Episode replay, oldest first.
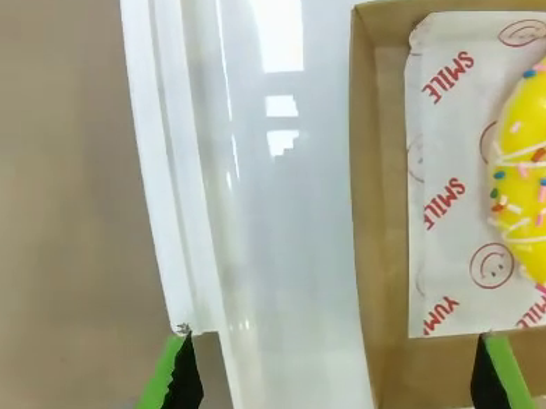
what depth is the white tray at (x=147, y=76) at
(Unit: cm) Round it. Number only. 15
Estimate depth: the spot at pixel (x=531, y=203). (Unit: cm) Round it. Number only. 14
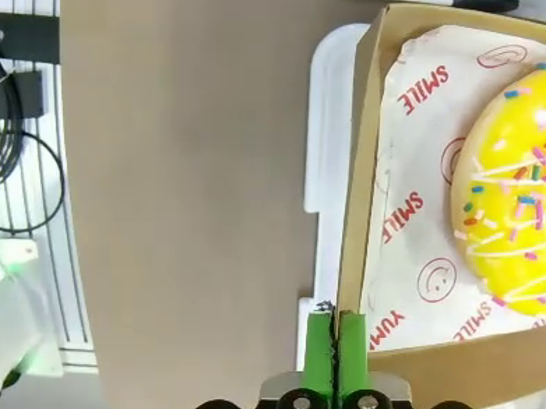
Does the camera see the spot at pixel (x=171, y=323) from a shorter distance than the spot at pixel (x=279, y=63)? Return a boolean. False
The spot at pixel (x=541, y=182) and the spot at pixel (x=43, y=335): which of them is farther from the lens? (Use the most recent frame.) spot at pixel (x=43, y=335)
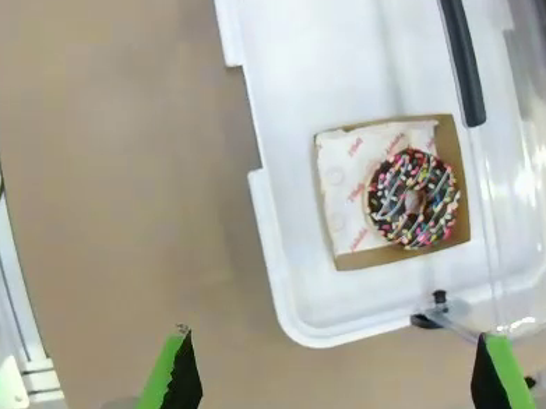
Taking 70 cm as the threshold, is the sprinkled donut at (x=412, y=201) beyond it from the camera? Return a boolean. False
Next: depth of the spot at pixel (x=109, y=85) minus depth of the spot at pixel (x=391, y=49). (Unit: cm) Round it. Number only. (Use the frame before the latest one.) 32
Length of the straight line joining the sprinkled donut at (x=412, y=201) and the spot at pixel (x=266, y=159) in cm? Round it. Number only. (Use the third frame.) 14
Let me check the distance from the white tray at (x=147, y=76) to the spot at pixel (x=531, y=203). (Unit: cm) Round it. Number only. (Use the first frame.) 12
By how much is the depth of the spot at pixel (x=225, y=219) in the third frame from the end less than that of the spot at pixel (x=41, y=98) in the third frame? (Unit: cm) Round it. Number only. 29
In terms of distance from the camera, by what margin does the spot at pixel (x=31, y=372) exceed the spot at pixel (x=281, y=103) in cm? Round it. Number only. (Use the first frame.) 4
